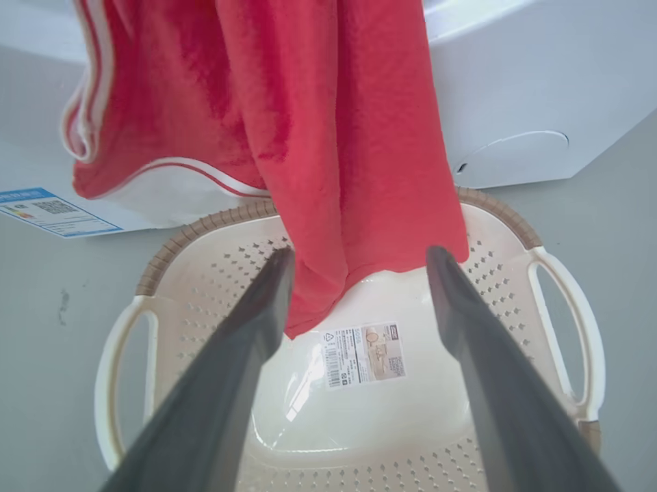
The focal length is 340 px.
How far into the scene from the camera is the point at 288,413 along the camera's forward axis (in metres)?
0.351

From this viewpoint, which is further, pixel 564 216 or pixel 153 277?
pixel 564 216

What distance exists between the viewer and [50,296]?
421 mm

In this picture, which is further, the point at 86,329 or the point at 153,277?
the point at 86,329

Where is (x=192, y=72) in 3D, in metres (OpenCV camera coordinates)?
(-0.075, -0.096, 0.191)

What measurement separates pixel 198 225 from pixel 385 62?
0.589ft

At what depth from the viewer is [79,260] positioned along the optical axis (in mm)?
429

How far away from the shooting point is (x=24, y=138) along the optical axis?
0.240 meters

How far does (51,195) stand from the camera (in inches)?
12.38

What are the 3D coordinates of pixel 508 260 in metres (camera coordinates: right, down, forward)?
(0.141, 0.012, 0.251)

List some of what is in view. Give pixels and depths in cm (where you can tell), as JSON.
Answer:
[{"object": "paper label", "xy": [367, 352], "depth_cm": 35.9}, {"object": "basket", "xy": [206, 225]}]

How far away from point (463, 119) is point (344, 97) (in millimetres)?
117

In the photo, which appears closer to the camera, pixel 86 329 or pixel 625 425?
pixel 625 425

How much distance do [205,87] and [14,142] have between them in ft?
0.495

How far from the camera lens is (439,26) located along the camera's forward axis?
182 mm

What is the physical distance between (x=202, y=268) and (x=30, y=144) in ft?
0.472

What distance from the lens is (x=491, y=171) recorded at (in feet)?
1.072

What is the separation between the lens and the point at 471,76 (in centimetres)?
20.6
